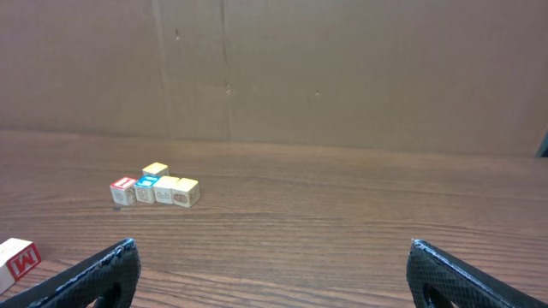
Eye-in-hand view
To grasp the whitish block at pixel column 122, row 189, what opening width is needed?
Maybe 0.033 m.
